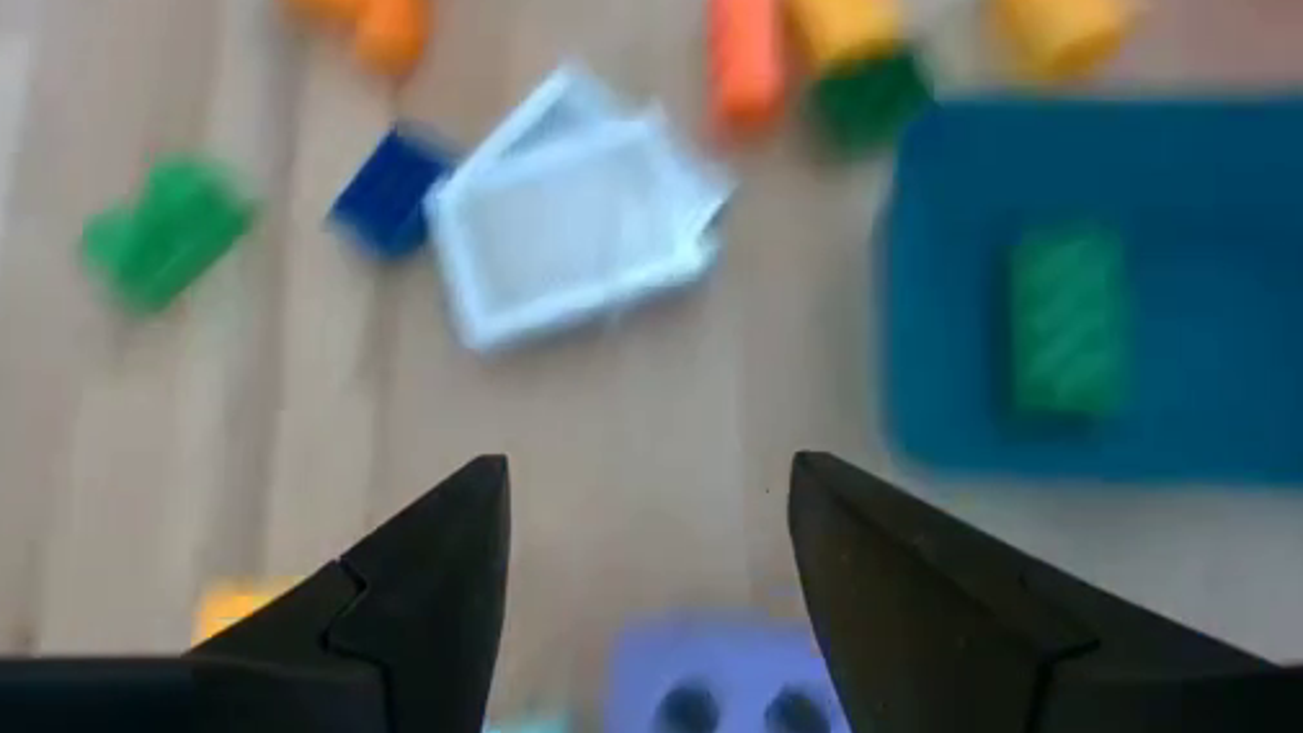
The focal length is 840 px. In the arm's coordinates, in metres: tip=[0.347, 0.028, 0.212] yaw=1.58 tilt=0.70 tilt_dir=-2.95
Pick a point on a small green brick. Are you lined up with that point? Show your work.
Small green brick: pixel (1069, 290)
Where the gripper would land if lowered straight down: (678, 578)
Gap right in the image ≈ 0.142 m
Gap up in the image ≈ 0.096 m
Image right, in the arm's axes = (cos(yaw), sin(yaw)) = (cos(1.58), sin(1.58)) = (-0.009, 1.000)
Image up, in the arm's axes = (-sin(yaw), cos(yaw)) = (-1.000, -0.009)
Move = gap right × image right + gap up × image up = 0.142 × (-0.009, 1.000) + 0.096 × (-1.000, -0.009) = (-0.097, 0.141) m
New position = tip + move = (0.347, 0.028) + (-0.097, 0.141) = (0.250, 0.169) m
Distance to move = √((-0.097)² + 0.141²) = 0.171 m
Lined up (within 0.02 m)? 0.171 ≥ 0.02, so no
